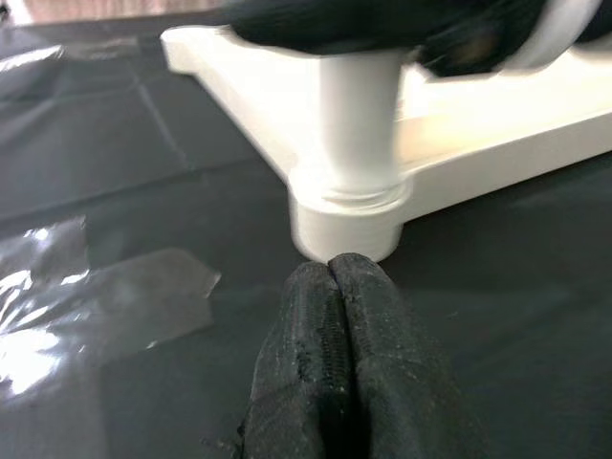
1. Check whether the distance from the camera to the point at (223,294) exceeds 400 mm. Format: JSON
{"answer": false}
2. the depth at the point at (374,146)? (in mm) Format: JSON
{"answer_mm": 151}
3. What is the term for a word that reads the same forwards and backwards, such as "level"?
Such a word is called a palindrome.
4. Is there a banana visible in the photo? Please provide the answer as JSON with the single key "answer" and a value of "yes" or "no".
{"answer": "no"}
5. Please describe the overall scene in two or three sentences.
A white frame with an upright cylindrical post at its corner stands on a black surface, with shiny strips of clear tape visible on the left. The dark tips of a gripper extend upward from the bottom of the view. A blurred dark object crosses the upper part of the photo, in front of the white structure.
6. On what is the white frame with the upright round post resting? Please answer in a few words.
On a black sheet-like surface
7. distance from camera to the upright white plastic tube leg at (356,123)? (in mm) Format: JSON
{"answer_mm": 143}
